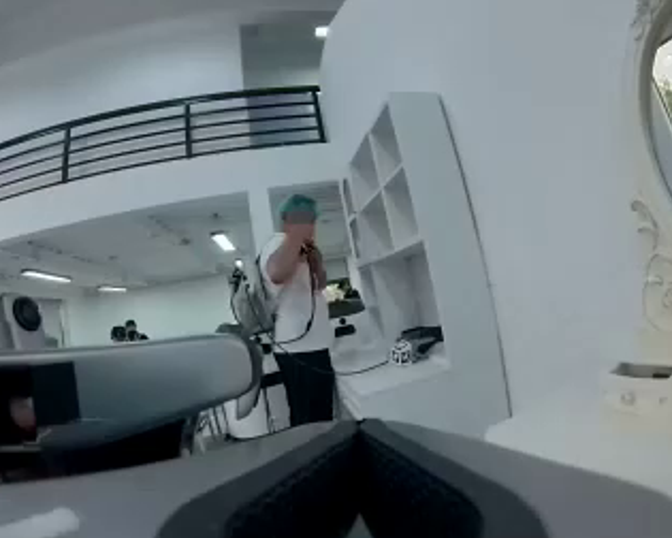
Which lies at the greater depth: pixel x=348, y=203 or pixel x=122, y=137? Answer in JSON.
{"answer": "pixel x=122, y=137"}
Does pixel x=212, y=287 sit beyond the 8 meters mark from the camera? Answer in JSON.
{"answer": false}
Pixel x=293, y=171 to pixel x=376, y=274, how far, in m? A rough figure will do. Answer in JSON.
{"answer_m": 1.9}
Note to self: check how much farther pixel x=376, y=274 is from the camera than pixel x=574, y=223. [m] A rough figure will do. Answer in JSON.
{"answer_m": 1.0}
